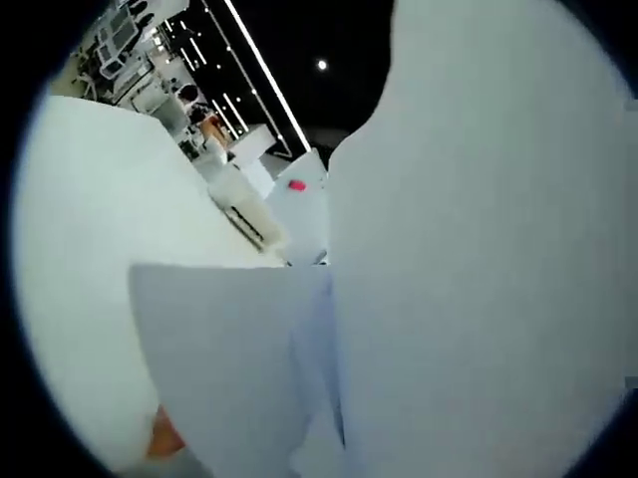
distance from camera to the point at (x=270, y=112)?
4578 mm
From the camera's viewpoint, is the point at (x=167, y=159) closer in than the point at (x=258, y=251)? Reply YES or NO.
YES
depth check: the point at (x=266, y=177) vs the point at (x=353, y=95), which is farther
the point at (x=353, y=95)
What depth does the camera see the point at (x=304, y=224) at?
1520 mm
Estimate the distance that separates the point at (x=167, y=159) and the point at (x=270, y=112).
5405 mm
For the log: distance between the point at (x=304, y=224) and the point at (x=353, y=95)?
2314 mm
